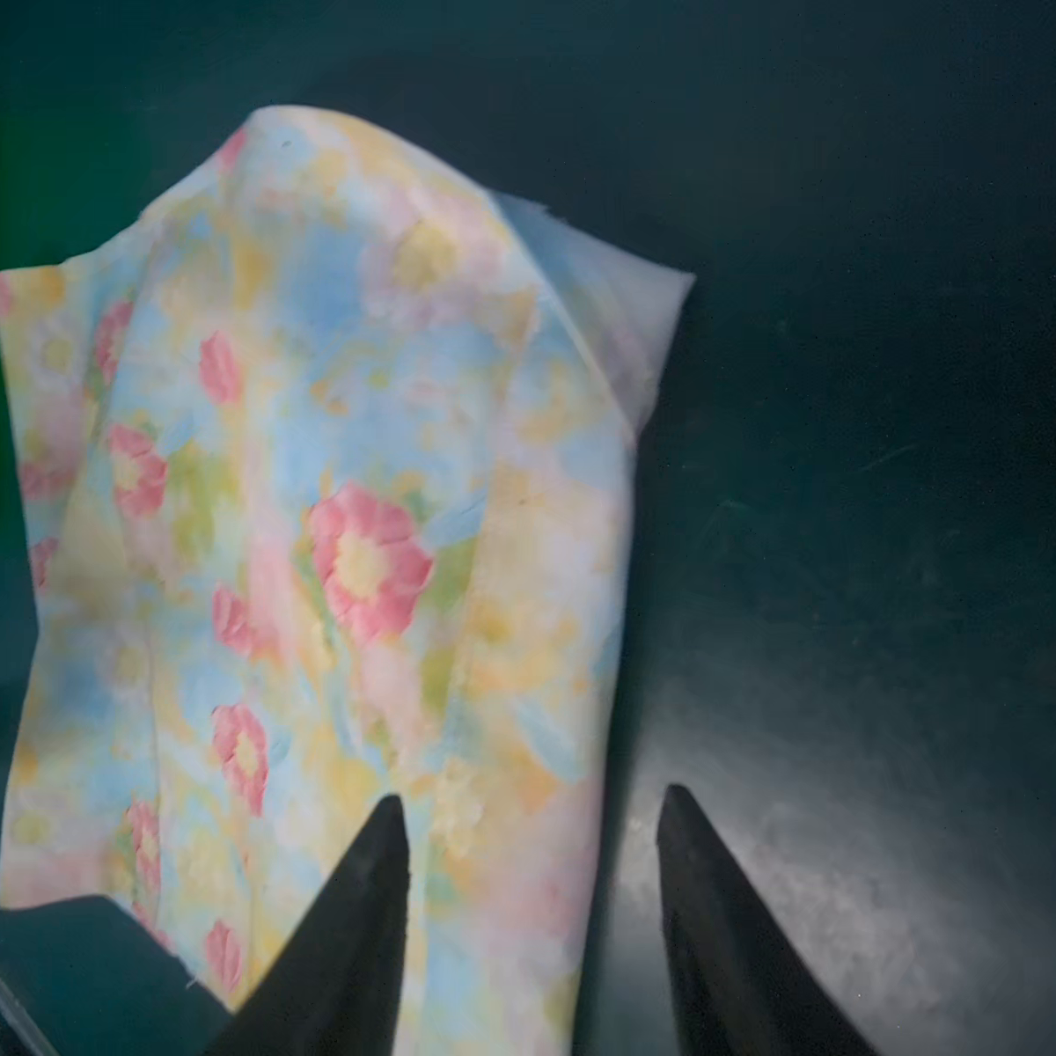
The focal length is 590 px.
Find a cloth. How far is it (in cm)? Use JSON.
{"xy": [332, 390], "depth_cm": 19.8}
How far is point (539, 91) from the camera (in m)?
0.19
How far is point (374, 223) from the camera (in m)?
0.19
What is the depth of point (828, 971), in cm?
15.2
